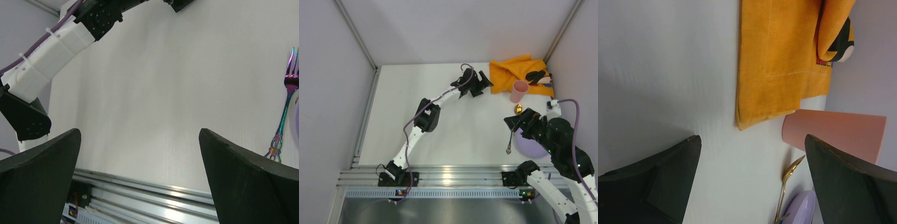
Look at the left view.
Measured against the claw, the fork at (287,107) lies right.
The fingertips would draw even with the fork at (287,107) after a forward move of 12.3 cm.
